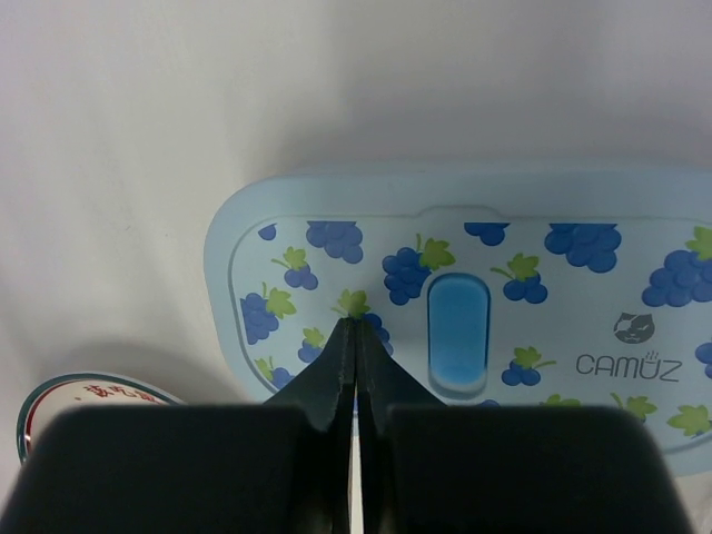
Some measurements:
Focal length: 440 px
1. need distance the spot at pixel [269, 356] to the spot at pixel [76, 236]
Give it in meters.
0.15 meters.
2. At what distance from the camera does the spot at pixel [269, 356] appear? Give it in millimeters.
166 millimeters.
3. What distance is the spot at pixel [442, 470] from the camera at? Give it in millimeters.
31 millimeters.
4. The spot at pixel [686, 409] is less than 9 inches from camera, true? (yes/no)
Yes.
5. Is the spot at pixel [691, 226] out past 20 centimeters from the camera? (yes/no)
No.
